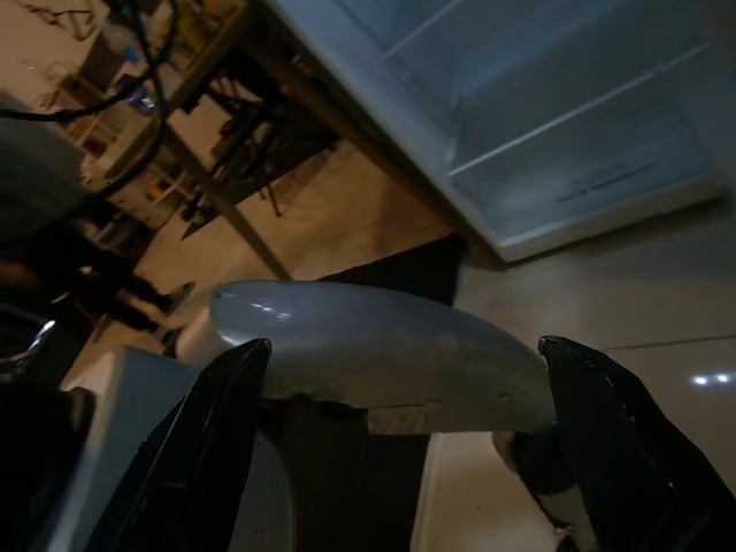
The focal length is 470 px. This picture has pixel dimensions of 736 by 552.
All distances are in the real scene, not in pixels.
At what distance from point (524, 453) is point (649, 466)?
36.7 cm

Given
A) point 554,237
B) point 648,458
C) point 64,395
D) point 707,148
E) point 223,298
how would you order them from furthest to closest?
1. point 554,237
2. point 707,148
3. point 223,298
4. point 64,395
5. point 648,458

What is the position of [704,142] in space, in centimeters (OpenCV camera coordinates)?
(49.1, -18.4, 68.5)

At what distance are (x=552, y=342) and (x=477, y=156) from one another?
0.797m

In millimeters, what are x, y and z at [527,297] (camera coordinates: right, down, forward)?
(306, 59, 910)

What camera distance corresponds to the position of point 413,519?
2.708ft

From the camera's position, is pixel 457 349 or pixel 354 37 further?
pixel 354 37

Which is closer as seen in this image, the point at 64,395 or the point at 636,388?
the point at 636,388

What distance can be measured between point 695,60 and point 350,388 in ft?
2.061

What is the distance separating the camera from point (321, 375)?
0.905 ft

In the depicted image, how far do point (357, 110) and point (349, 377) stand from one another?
599mm

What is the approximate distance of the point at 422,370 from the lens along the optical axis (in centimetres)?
30.3

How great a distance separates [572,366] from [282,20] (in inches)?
28.54

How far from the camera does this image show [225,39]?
2.954 feet

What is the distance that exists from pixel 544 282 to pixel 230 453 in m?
0.899

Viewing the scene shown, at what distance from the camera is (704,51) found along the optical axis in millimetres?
586

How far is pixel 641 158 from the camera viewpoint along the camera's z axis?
0.734 meters

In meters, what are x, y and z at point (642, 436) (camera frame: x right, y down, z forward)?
(0.043, 0.027, 0.073)

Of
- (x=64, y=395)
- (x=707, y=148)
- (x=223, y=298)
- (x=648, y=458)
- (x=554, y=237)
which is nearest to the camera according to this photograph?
(x=648, y=458)

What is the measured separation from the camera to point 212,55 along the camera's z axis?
92.2cm

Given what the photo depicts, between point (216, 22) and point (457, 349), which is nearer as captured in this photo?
point (457, 349)

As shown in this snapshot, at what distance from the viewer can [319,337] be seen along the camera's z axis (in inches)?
10.88

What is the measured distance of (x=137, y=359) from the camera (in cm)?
20.4
